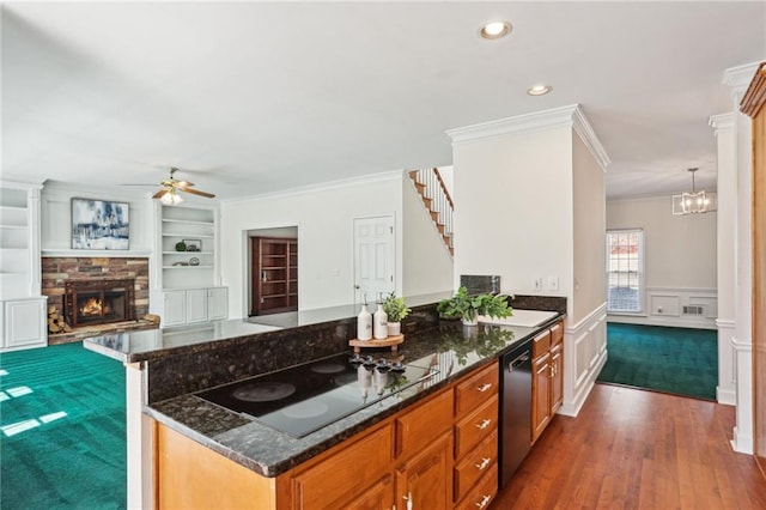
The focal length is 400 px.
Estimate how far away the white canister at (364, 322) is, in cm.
211.9
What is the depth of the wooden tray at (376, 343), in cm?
211.2
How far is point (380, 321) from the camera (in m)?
2.162
